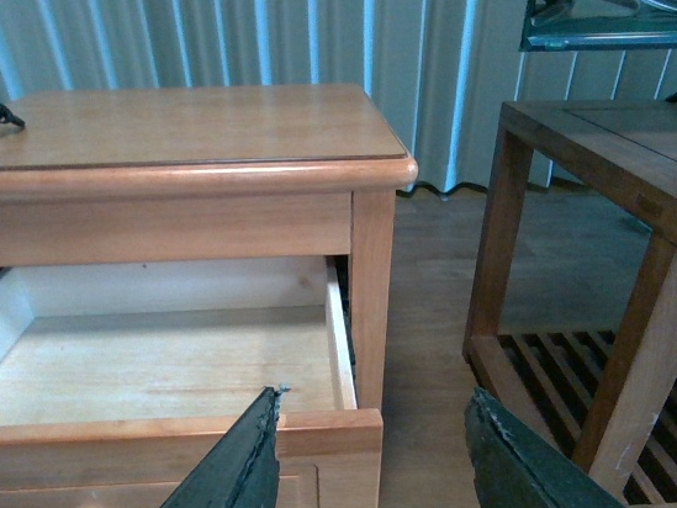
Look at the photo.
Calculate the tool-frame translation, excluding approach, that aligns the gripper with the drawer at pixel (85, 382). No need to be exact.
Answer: Left by 0.24 m / down by 0.25 m.
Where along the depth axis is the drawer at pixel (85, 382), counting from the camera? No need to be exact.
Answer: 0.47 m.
